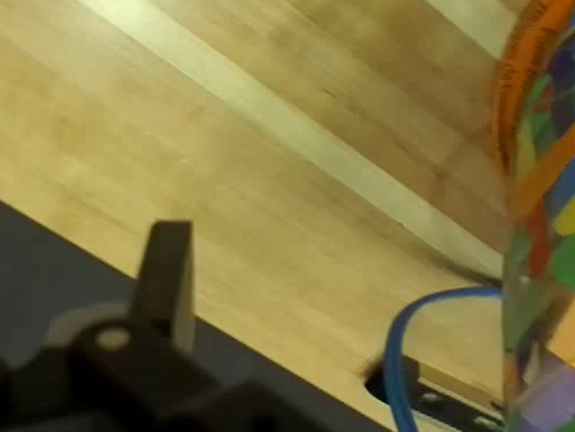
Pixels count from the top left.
* **sensor-to-surface at (243, 365) distance:** 88.7 inches
* **sensor-to-surface at (556, 184) distance:** 15.5 inches
* **sensor-to-surface at (129, 63) distance:** 20.1 inches
* **sensor-to-surface at (380, 73) distance:** 19.8 inches
